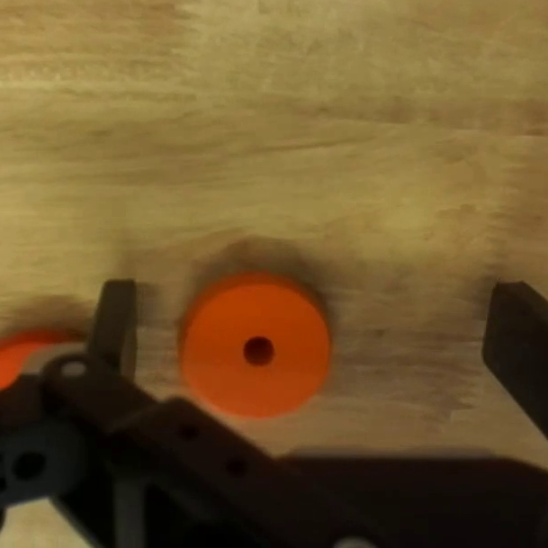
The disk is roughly 36 millimeters across.
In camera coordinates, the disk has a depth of 158 millimeters.
